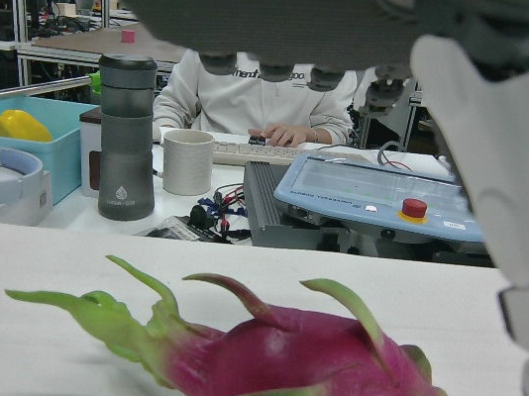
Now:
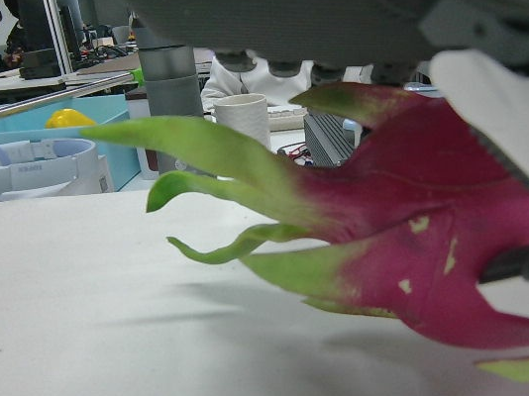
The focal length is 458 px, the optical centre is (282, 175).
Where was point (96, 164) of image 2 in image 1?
[40, 182]
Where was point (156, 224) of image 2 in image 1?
[87, 275]
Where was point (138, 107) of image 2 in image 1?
[90, 129]
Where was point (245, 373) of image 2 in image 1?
out of view
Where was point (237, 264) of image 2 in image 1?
hidden
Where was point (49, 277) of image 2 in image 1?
out of view
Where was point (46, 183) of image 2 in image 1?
out of view
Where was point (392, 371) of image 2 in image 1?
out of view
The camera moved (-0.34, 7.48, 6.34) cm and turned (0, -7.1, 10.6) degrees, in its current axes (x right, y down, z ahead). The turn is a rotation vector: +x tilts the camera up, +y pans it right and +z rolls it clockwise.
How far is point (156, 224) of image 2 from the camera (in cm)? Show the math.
In image 1: (87, 275)
Lens distortion: small
Corrected for the turn = (87, 275) rotated by (0, 7.1, -10.6) degrees = (171, 299)
Disparity in y = 299 - 224 = 75 px
Pixels from centre = 299 - 175 = 124 px
Depth = (focal length × move down - pixels from centre × move ahead) / disparity = (458 × 7.48 - 124 × 6.34) / 75 = (3425.84 - 786.16) / 75 = 2639.68 / 75 = 35.2 cm
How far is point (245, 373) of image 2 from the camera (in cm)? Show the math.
In image 1: out of view, so can't triangulate
Depth by eye ≈ 20.1 cm
